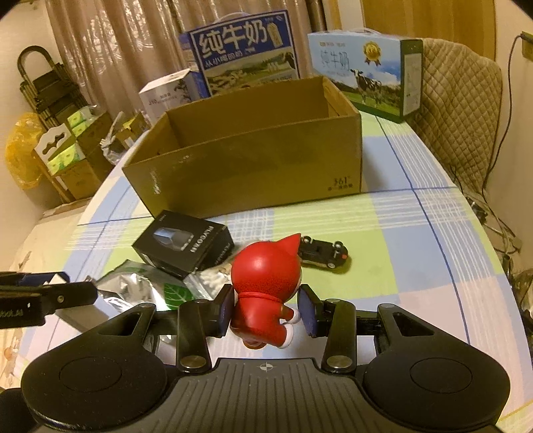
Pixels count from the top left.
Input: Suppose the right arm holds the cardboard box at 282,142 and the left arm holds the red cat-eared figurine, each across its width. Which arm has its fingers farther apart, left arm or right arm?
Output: Right arm.
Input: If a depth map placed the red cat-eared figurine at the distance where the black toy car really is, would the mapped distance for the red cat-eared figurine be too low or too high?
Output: Too high.
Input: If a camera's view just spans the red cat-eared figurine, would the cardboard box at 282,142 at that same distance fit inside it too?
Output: No.
